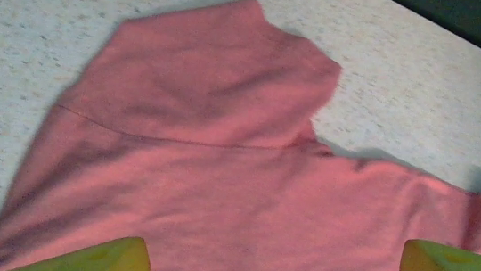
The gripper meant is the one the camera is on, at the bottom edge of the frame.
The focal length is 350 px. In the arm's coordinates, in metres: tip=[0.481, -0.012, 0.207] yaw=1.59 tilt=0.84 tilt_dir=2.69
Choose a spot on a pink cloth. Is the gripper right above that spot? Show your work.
Pink cloth: at (181, 144)
Where the gripper would land: (160, 233)
Gap right in the image: about 0.010 m
Gap up in the image: about 0.070 m
Image right, in the arm's axes = (cos(yaw), sin(yaw)) = (cos(1.59), sin(1.59)) = (-0.019, 1.000)
Image up, in the arm's axes = (-sin(yaw), cos(yaw)) = (-1.000, -0.019)
Move = gap right * image right + gap up * image up = 0.010 * (-0.019, 1.000) + 0.070 * (-1.000, -0.019) = (-0.070, 0.009) m
New position = tip + move = (0.481, -0.012) + (-0.070, 0.009) = (0.411, -0.003) m
Length of the move = sqrt((-0.070)^2 + 0.009^2) = 0.071 m
Lined up (within 0.02 m)? 0.071 >= 0.02, so no
